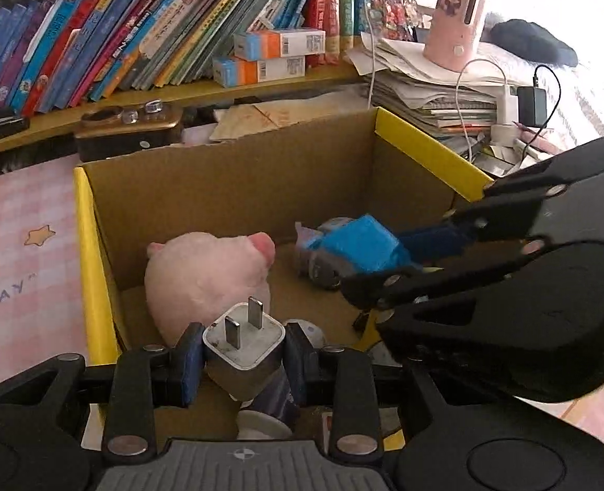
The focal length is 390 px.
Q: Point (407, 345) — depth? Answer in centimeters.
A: 11.8 centimeters
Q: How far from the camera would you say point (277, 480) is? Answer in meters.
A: 0.053 meters
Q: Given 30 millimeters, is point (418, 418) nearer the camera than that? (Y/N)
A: N
